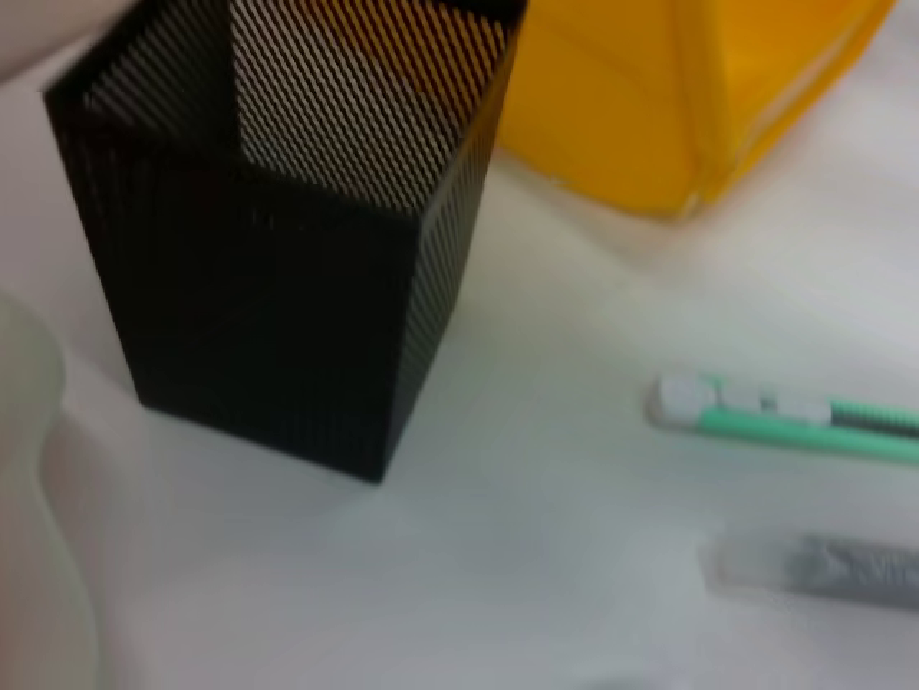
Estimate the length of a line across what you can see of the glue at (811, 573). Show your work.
True span ≈ 1.8 cm
Edge pixels: (809, 596), (816, 533)
Span in the image = √((816 − 809)² + (596 − 533)²) = 63 px
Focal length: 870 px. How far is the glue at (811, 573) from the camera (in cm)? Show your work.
Distance = focal length × true span ÷ span in the image = 870 × 1.8 ÷ 63 = 24.9 cm
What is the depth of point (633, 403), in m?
0.26
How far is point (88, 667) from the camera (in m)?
0.17
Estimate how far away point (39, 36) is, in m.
0.31
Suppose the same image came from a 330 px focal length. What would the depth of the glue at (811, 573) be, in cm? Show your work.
Distance = focal length × true span ÷ span in the image = 330 × 1.8 ÷ 63 = 9.4 cm
